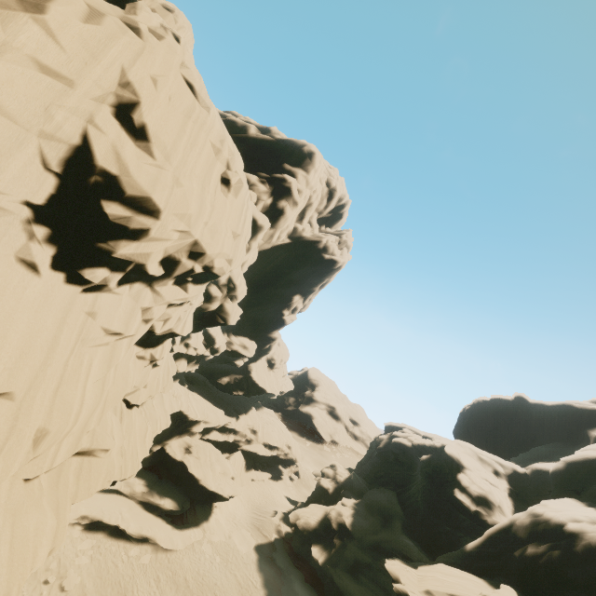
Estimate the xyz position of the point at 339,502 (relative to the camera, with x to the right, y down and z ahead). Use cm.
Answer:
(501, 2469, 3600)

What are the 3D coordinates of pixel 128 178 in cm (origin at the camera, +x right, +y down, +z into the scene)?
(-594, -420, 1047)

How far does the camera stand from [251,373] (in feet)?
164

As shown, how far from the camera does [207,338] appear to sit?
34031 mm

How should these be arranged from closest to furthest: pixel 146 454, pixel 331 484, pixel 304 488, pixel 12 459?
pixel 12 459 < pixel 146 454 < pixel 331 484 < pixel 304 488

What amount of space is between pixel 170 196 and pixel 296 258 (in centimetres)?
2994

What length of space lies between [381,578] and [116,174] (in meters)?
35.3

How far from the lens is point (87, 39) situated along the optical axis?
8.67 metres

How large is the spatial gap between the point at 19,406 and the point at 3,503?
2.21 meters

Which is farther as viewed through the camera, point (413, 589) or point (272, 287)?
point (272, 287)

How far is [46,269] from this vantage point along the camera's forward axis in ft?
29.7

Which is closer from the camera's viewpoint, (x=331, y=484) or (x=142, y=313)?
(x=142, y=313)

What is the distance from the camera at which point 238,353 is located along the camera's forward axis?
1692 inches

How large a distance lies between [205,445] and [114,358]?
30.3 metres

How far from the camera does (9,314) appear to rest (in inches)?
312

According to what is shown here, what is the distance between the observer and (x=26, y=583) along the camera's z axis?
2019cm

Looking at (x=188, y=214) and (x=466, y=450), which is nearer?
(x=188, y=214)

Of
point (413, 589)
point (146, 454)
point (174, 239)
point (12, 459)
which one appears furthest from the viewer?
point (413, 589)

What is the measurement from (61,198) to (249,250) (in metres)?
18.6

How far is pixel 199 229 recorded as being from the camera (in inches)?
524

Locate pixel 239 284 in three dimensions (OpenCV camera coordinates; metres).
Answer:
(-4.92, -1.14, 25.20)

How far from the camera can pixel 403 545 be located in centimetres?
2956

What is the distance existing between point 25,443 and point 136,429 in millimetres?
9709
